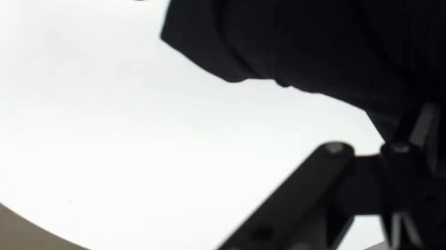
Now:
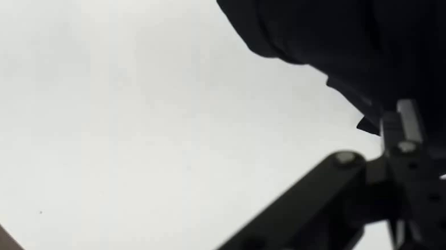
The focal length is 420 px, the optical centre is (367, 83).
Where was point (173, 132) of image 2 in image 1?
[177, 105]
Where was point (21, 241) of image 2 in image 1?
[62, 235]
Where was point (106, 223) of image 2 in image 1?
[136, 197]
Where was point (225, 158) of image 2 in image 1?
[225, 114]
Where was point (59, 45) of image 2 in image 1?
[58, 58]
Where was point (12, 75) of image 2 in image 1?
[19, 94]
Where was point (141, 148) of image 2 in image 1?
[153, 125]
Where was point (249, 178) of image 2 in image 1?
[249, 125]
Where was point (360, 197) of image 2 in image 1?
on the gripper
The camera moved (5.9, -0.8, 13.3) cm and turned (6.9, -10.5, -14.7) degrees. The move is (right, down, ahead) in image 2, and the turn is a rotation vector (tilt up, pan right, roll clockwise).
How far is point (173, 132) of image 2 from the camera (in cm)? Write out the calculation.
In image 1: (177, 105)
Lens distortion: small
Without the rotation = (177, 105) rotated by (-6.9, 10.5, 14.7) degrees = (256, 116)
Parallax in x = 256 - 173 = 83 px
Pixels from centre = 256 - 367 = -111 px
Depth = (focal length · move right - pixels from centre · move ahead) / parallax = (420 · 5.9 - (-111) · 13.3) / 83 = (2478 - (-1476.3)) / 83 = 3954.3 / 83 = 47.6 cm
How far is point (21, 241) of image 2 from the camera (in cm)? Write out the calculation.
In image 1: (62, 235)
Lens distortion: small
Without the rotation = (62, 235) rotated by (-6.9, 10.5, 14.7) degrees = (126, 205)
Parallax in x = 126 - 21 = 105 px
Pixels from centre = 126 - 367 = -241 px
Depth = (focal length · move right - pixels from centre · move ahead) / parallax = (420 · 5.9 - (-241) · 13.3) / 105 = (2478 - (-3205.3)) / 105 = 5683.3 / 105 = 54.1 cm
